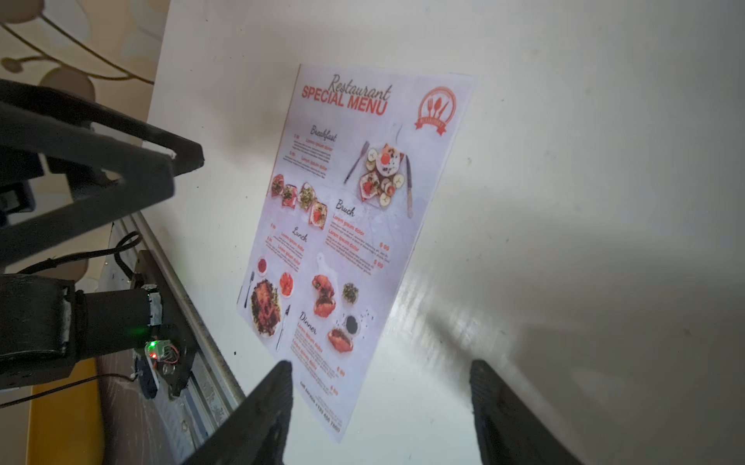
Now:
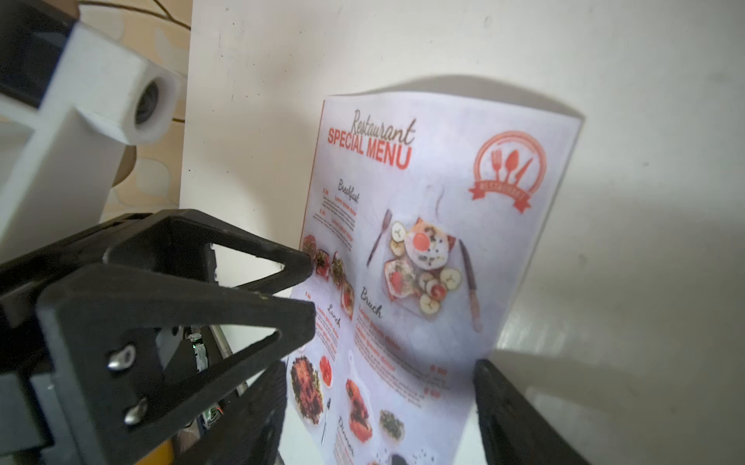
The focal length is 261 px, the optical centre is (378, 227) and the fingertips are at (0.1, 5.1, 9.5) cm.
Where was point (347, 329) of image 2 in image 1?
[317, 238]
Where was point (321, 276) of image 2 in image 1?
[287, 207]
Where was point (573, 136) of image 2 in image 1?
[472, 88]
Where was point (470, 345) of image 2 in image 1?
[404, 227]
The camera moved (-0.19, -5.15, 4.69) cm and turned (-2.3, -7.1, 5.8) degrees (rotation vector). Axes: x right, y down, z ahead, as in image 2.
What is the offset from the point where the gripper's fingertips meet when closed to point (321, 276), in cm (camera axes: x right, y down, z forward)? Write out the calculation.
In image 1: (287, 207)
Lens distortion: small
Corrected for the turn = (287, 207) rotated by (2.3, 7.1, -5.8) degrees = (320, 205)
Shift in y = 205 - 276 = -71 px
Pixels from centre = 205 - 227 = -22 px
Depth = (focal length * move down - pixels from centre * move ahead) / shift = (261 * (-5.15) - (-22) * 4.69) / (-71) = (-1344.15 - (-103.18)) / (-71) = -1240.97 / (-71) = 17.5 cm
Right of the camera ≈ -3.8 cm
Down from the camera ≈ 3.1 cm
From the fingertips = (right, down, depth) - fingertips = (-3.8, 3.1, 17.5) - (0.1, 5.1, 9.5) = (-3.9, -2.0, 8.0) cm
Would the fingertips close on that exact spot? no
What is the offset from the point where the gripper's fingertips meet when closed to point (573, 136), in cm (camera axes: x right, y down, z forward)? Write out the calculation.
In image 1: (472, 88)
Lens distortion: small, but non-square pixels can throw off triangulation
Depth by eye ≈ 7.7 cm
Right of the camera ≈ 5.8 cm
Down from the camera ≈ -2.5 cm
From the fingertips = (right, down, depth) - fingertips = (5.8, -2.5, 7.7) - (0.1, 5.1, 9.5) = (5.7, -7.6, -1.8) cm
Would the fingertips close on that exact spot? no
